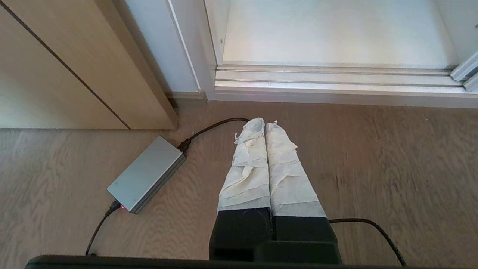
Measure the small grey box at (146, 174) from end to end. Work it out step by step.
Physical size ~ 20.7 cm
Edge pixels: (120, 202), (174, 146)
Size in pixels = sqrt((174 - 120)**2 + (202 - 146)**2) = 78 px
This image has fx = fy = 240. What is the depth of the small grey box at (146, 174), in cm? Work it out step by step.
Distance = focal length * physical size / size in pixels = 240 * 20.7 / 78 = 63.7 cm
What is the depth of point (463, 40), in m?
0.78
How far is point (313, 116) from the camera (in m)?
0.81
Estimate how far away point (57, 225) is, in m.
0.70
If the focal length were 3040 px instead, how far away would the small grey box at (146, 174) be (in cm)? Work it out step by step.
Distance = focal length * physical size / size in pixels = 3040 * 20.7 / 78 = 806.8 cm
